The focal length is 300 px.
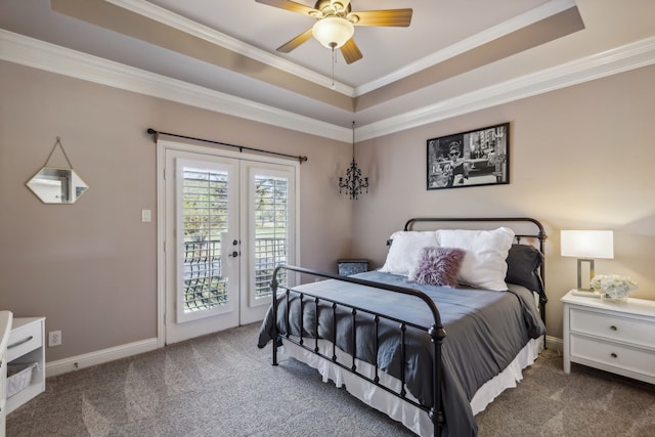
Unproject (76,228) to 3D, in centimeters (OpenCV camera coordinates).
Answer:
(-217, 9, 261)

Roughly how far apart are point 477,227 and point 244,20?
3103 mm

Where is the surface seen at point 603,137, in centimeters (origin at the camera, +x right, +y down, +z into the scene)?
(242, -71, 266)

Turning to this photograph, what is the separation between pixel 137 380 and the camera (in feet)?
7.95

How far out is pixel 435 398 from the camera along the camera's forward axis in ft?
4.91

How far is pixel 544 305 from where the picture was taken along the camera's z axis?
115 inches

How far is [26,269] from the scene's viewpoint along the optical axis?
240 cm

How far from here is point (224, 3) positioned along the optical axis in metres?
2.34

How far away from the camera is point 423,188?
3.94m

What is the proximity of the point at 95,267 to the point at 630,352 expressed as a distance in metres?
4.33

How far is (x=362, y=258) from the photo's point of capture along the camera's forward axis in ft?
15.4

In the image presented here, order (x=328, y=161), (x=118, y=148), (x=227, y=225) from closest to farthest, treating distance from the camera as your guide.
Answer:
(x=118, y=148) < (x=227, y=225) < (x=328, y=161)

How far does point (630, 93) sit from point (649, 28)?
0.50 m

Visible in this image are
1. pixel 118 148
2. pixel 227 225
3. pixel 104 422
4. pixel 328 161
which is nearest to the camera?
pixel 104 422

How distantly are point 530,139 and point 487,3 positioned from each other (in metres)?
1.40

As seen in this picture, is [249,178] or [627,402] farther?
[249,178]

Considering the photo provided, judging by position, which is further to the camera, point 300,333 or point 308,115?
point 308,115

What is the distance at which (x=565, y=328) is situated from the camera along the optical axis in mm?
2465

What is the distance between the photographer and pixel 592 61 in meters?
2.64

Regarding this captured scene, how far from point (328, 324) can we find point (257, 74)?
97.7 inches

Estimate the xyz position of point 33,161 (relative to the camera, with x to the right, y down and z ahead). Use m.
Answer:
(-2.37, -0.46, 2.44)

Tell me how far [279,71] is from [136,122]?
1505 mm

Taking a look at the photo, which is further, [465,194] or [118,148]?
[465,194]
